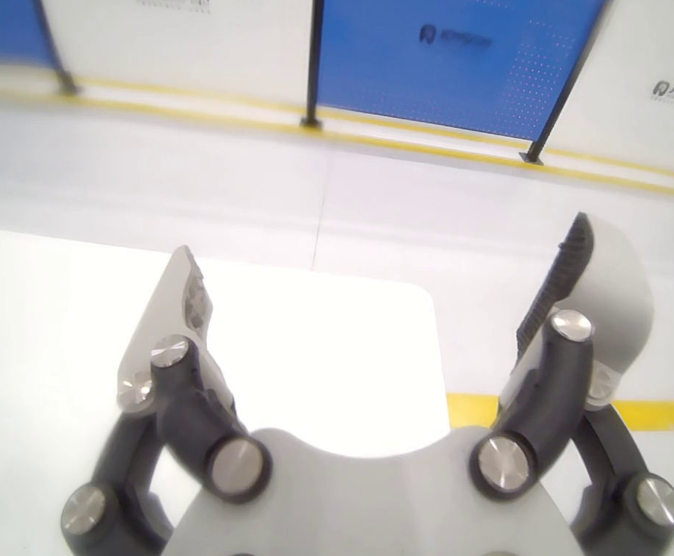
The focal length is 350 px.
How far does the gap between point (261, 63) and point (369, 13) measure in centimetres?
64.7

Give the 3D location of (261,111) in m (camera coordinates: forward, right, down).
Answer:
(1.996, -0.455, -0.977)

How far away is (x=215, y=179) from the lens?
159.9 centimetres

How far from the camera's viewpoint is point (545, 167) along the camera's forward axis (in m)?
1.906

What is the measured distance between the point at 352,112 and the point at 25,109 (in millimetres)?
1728

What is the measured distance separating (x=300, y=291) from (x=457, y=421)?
793 millimetres

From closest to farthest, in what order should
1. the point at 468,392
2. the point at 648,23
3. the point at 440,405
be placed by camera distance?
the point at 440,405 < the point at 468,392 < the point at 648,23

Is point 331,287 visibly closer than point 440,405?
No

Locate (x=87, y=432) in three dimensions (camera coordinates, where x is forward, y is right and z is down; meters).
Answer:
(0.352, -0.224, 0.137)

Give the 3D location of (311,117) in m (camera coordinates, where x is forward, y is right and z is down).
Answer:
(1.980, -0.161, -0.941)

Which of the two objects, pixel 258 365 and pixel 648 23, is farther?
pixel 648 23

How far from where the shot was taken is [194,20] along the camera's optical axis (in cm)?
169.3

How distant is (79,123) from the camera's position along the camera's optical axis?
177.7cm

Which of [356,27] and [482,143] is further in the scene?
[482,143]

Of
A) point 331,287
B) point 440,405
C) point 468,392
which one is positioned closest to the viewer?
point 440,405

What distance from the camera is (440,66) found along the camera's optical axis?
1.715m

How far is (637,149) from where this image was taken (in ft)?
6.423

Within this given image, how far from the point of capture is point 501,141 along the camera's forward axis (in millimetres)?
2008

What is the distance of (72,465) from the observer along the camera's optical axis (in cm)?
33.4

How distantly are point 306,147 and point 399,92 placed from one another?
631 mm

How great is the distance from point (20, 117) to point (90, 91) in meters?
0.383

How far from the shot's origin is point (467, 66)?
1698 millimetres

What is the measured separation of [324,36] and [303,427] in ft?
6.268
